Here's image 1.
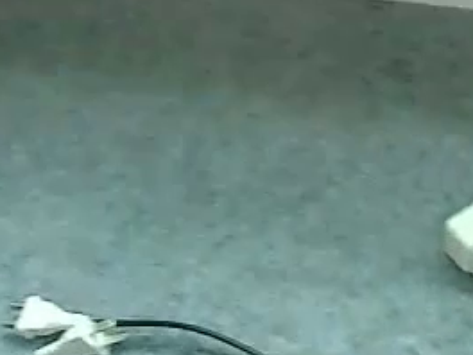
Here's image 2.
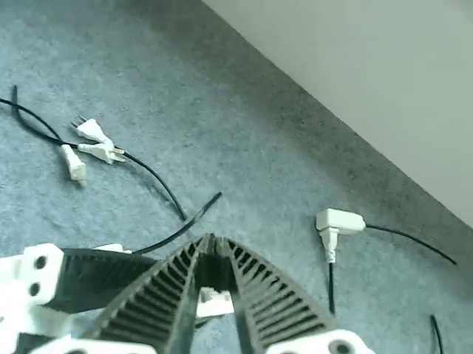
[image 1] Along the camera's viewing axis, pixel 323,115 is 20.7 inches out.
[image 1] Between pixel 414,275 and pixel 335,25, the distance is 8.4 inches.
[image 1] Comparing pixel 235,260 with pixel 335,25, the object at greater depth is pixel 335,25.
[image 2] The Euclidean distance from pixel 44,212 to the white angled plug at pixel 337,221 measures 11.8 inches.
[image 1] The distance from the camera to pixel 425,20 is 21.8 inches.
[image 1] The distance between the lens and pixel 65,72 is 24.5 inches.
